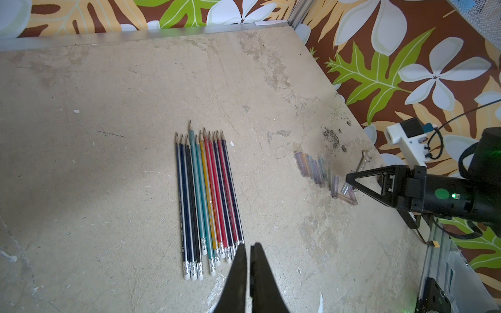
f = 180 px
### teleop check: sideways distance from claw to the pencil at <190, 129>? In cm, please. Answer in a sentence.
With respect to the gripper tips, the lateral displacement of the pencil at <190, 129> is 9.4 cm left.

### Moving forward 30 cm along where it's aimed, does the hand stay short of the pencil at <190, 129>? Yes or no?
no

